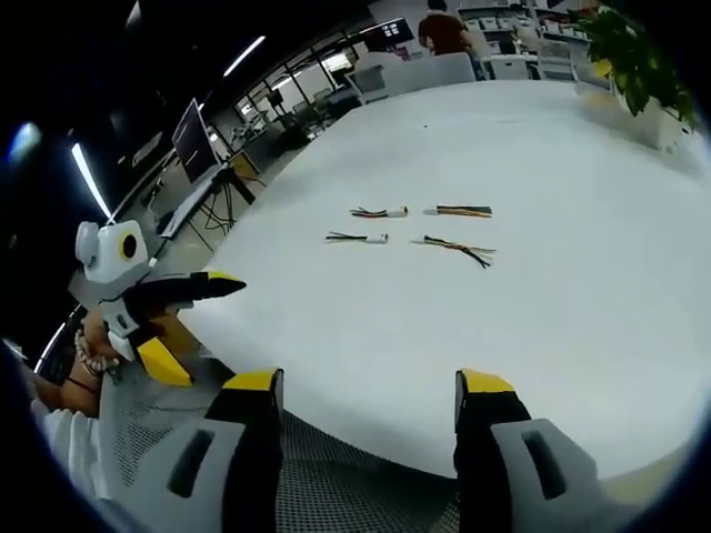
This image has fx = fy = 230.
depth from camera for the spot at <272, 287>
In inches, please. Roughly 12.7 inches from the viewpoint.
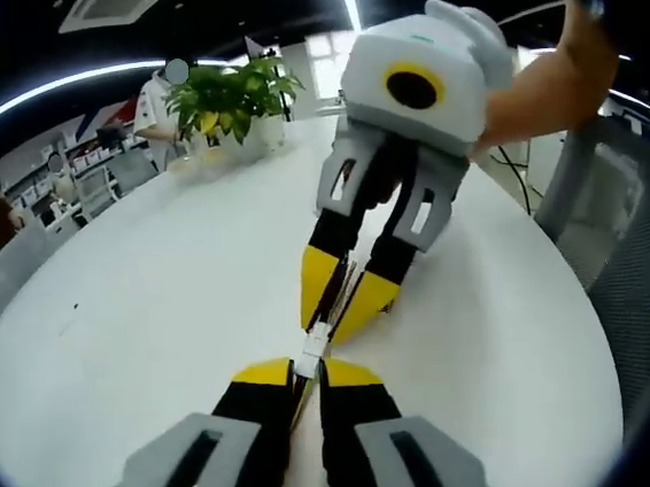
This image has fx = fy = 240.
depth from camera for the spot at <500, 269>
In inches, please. Roughly 6.8 inches from the viewpoint.
